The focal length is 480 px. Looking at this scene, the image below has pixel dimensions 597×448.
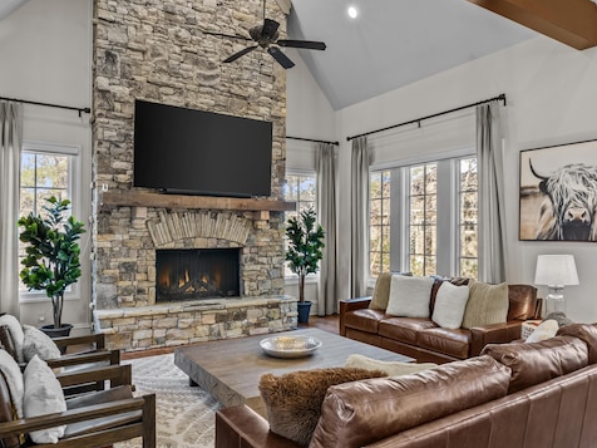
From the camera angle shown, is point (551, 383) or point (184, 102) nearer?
point (551, 383)

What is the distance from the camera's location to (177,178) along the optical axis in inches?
234

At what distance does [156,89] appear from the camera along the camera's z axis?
595 cm

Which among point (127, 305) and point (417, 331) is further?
point (127, 305)

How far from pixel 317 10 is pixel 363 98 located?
140 centimetres

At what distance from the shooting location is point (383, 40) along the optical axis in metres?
6.04

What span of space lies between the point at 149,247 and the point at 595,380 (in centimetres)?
496

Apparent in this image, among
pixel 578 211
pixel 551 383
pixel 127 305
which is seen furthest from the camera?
pixel 127 305

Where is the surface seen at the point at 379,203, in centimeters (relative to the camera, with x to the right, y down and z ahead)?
(122, -30, 709)

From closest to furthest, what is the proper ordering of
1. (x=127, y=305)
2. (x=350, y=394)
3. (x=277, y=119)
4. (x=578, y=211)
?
(x=350, y=394)
(x=578, y=211)
(x=127, y=305)
(x=277, y=119)

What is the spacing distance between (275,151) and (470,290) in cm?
339

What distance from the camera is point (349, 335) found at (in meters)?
5.38

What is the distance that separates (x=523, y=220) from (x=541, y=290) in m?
0.75

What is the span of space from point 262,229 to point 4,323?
150 inches

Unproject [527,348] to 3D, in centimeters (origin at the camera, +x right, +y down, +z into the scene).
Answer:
(103, 56, 208)

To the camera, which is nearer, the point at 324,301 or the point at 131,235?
the point at 131,235

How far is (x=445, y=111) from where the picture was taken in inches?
227

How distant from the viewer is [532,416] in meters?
1.82

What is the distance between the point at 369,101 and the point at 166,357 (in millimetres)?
4498

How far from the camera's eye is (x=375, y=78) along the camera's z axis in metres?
6.64

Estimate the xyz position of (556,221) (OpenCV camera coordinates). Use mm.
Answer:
(2541, -24, 4536)

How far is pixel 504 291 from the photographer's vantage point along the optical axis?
438cm

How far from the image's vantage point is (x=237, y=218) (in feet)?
21.3
